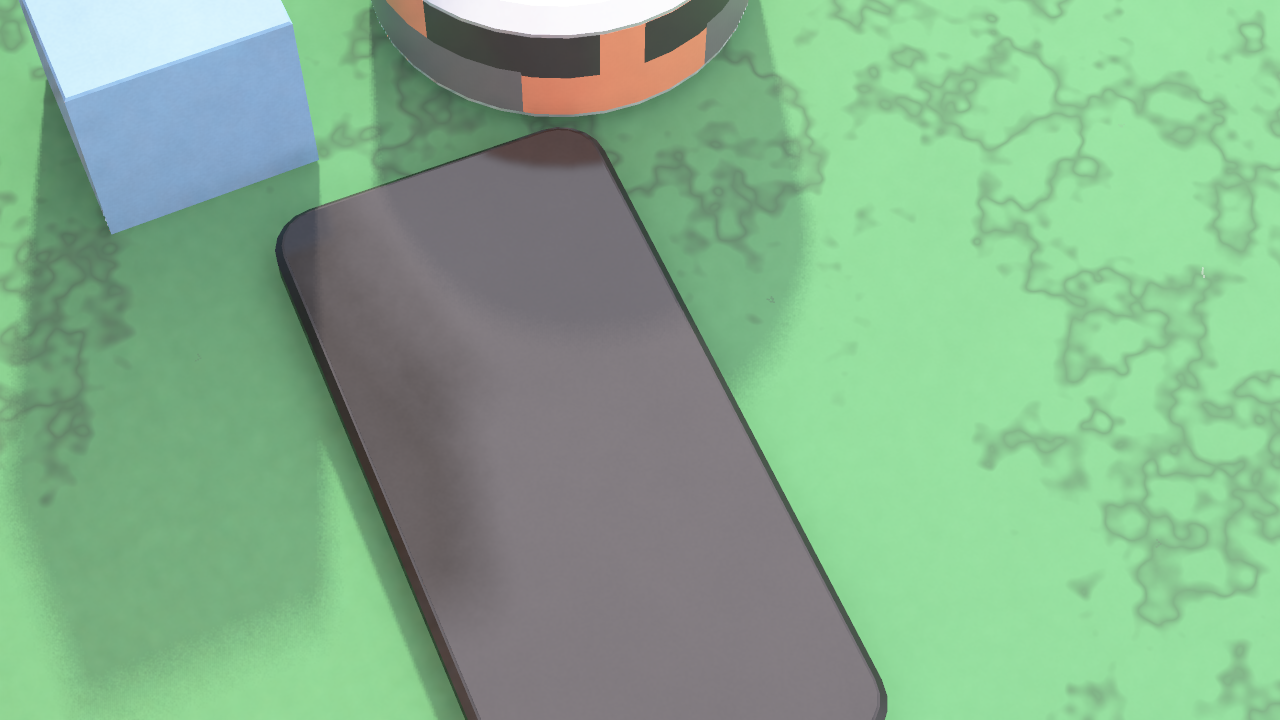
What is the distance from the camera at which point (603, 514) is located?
40.1 cm

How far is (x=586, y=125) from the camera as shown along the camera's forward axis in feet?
1.498

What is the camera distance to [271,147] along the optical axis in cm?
44.0

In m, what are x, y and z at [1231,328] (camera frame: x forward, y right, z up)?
(0.433, 0.119, 0.006)

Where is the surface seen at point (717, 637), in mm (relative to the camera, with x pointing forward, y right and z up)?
(389, 14, -50)

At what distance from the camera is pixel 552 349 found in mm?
419

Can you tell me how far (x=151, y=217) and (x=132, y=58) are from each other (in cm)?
4.4

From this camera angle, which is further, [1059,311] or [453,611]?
[1059,311]

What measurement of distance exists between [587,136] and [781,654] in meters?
0.121

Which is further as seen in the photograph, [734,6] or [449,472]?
[734,6]

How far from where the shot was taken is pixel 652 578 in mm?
394

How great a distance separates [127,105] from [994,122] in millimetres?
179

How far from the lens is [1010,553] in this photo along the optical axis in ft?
1.336

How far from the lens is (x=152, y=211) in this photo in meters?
0.440

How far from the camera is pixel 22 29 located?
468 mm

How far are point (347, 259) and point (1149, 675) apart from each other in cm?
17.4

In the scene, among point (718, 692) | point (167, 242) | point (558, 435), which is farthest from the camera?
point (167, 242)

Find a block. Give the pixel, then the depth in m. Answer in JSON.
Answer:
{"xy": [174, 97], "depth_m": 0.415}
